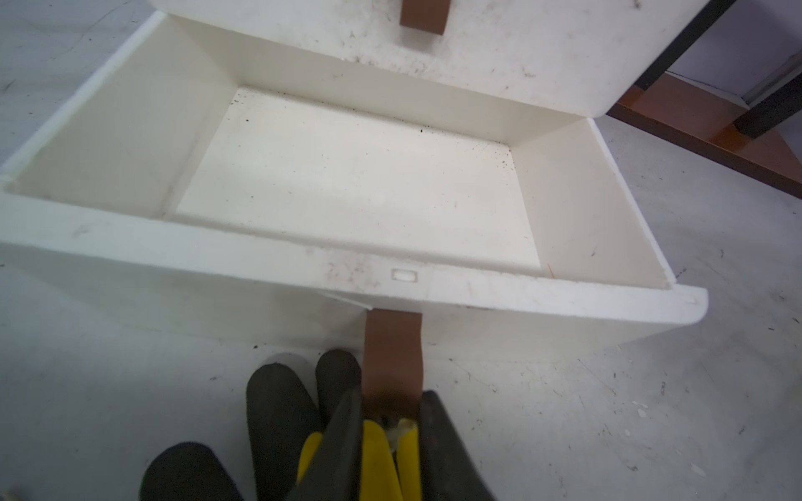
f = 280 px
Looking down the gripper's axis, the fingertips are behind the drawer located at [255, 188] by 10.9cm.
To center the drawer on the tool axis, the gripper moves 8.7cm left and 3.9cm up.
